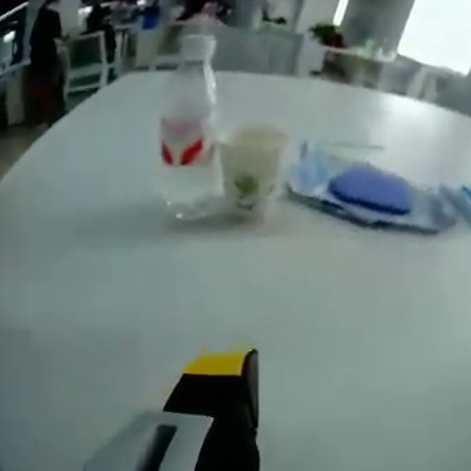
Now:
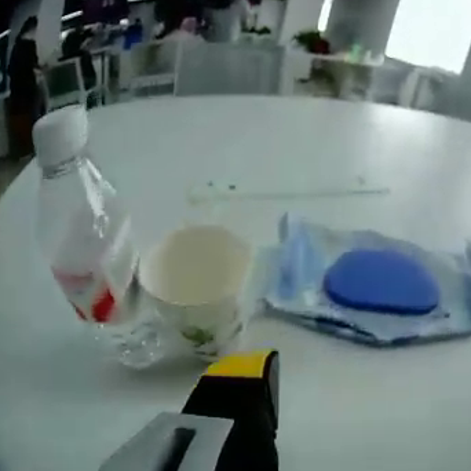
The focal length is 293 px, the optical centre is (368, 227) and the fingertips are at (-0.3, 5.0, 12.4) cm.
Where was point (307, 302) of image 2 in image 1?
[317, 192]
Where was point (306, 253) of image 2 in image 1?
[318, 169]
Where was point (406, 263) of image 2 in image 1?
[390, 182]
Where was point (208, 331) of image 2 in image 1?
[256, 179]
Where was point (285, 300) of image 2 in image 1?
[301, 190]
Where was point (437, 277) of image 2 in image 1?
[411, 194]
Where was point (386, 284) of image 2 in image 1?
[373, 191]
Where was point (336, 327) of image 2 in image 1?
[335, 208]
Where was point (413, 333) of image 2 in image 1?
[389, 220]
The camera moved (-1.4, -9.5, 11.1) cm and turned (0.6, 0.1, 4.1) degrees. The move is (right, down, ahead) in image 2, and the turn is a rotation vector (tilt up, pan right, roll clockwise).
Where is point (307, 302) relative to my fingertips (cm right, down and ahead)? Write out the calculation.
In image 1: (317, 192)
Lens distortion: small
With the camera's turn undone = (317, 192) rotated by (-0.6, -0.1, -4.1) degrees = (314, 199)
Parallax in y = 199 - 302 = -103 px
Pixels from centre = 199 - 227 = -28 px
Depth = (focal length * move down - pixels from centre * move ahead) / parallax = (293 * (-9.5) - (-28) * 11.1) / (-103) = (-2783.5 - (-310.8)) / (-103) = -2472.7 / (-103) = 24.0 cm
Right of the camera ~ -5.2 cm
Down from the camera ~ 6.4 cm
Offset = (right, down, depth) - fingertips = (-5.2, 6.4, 24.0) - (-0.3, 5.0, 12.4) = (-4.9, 1.4, 11.6) cm
Between the fingers? no
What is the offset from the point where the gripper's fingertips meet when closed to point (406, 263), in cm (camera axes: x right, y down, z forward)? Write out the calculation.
In image 1: (390, 182)
Lens distortion: small
With the camera's turn undone = (390, 182) rotated by (-0.6, -0.1, -4.1) degrees = (386, 184)
Parallax in y = 184 - 263 = -79 px
Pixels from centre = 184 - 227 = -43 px
Depth = (focal length * move down - pixels from centre * move ahead) / parallax = (293 * (-9.5) - (-43) * 11.1) / (-79) = (-2783.5 - (-477.3)) / (-79) = -2306.2 / (-79) = 29.2 cm
Right of the camera = (x - centre x) * depth / focal length = (406 - 368) * 29.2 / 293 = 3.8 cm
Down from the camera = (y - centre y) * depth / focal length = (263 - 227) * 29.2 / 293 = 3.6 cm
Offset = (right, down, depth) - fingertips = (3.8, 3.6, 29.2) - (-0.3, 5.0, 12.4) = (4.1, -1.4, 16.8) cm
Between the fingers? no
